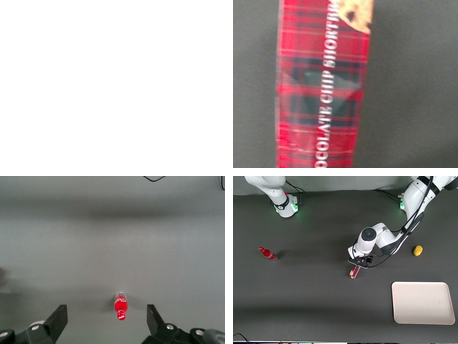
<question>depth of the red cookie box at <319, 124>
Reply in plain English.</question>
<answer>It's roughly 126mm from the lens.</answer>
<question>What's the spatial distance between pixel <455, 3> and the red cookie box at <319, 124>? Reply in plain English.</question>
<answer>That's roughly 151mm.</answer>
<question>how far is it pixel <364, 117> to pixel <450, 96>
Reply in plain English.</question>
<answer>Somewhere around 65mm.</answer>
<question>Depth-wise, which is further back, pixel <455, 3> or pixel <306, 105>? Reply in plain English.</question>
<answer>I think pixel <455, 3>.</answer>
<question>What's the depth to pixel <450, 96>? Reply in plain English.</question>
<answer>Roughly 222mm from the viewpoint.</answer>
